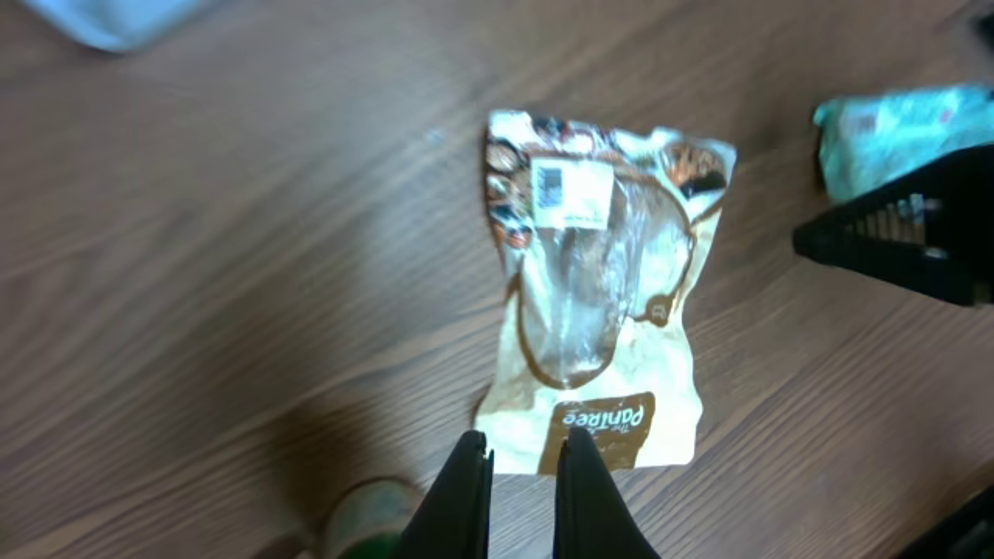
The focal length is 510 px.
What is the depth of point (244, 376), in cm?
28.5
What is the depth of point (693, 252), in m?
0.323
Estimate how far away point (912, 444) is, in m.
0.422
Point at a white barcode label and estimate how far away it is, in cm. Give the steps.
Pixel: (570, 184)
Edges: (534, 192), (611, 195)
Span in the image = sqrt((611 - 534)**2 + (195 - 192)**2) = 77 px
Real span ~ 4.6 cm
Distance from the camera = focal length * real span / span in the image = 510 * 4.6 / 77 = 30.5 cm
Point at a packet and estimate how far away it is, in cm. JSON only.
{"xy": [601, 196], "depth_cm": 29.7}
